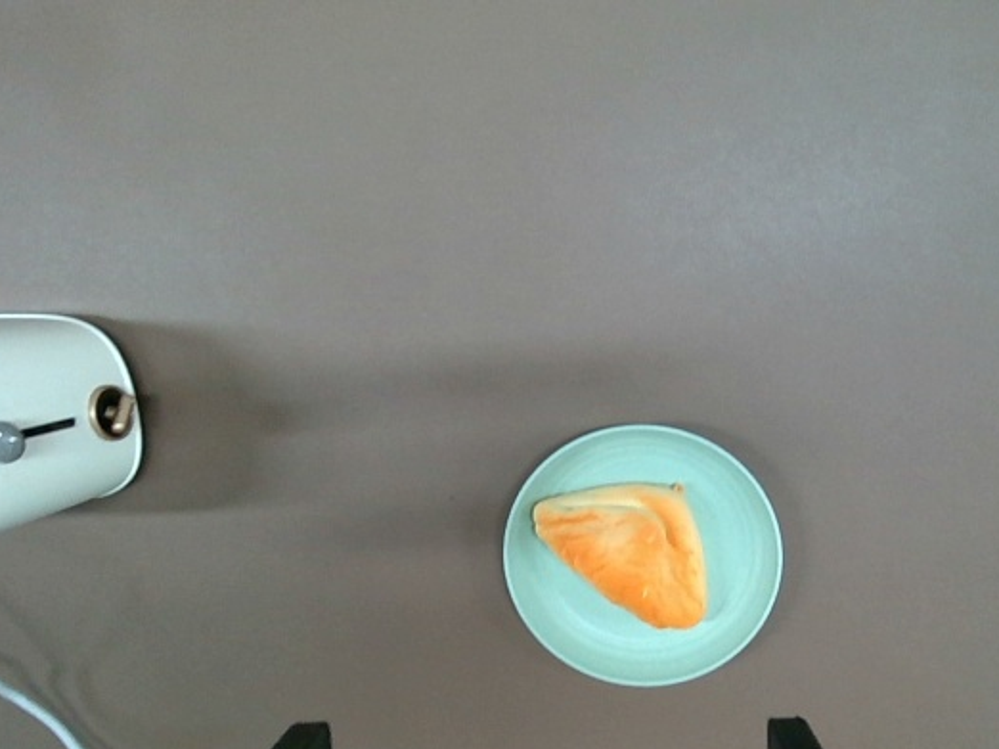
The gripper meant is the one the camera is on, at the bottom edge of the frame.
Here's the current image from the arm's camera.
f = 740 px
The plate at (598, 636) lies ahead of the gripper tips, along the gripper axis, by 38.9 centimetres.
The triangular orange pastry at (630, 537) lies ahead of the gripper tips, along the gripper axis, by 34.5 centimetres.
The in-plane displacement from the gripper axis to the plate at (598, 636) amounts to 0.3 centimetres to the right and 13.0 centimetres down.
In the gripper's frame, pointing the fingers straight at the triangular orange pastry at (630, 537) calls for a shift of 2.6 centimetres to the right and 4.3 centimetres down.
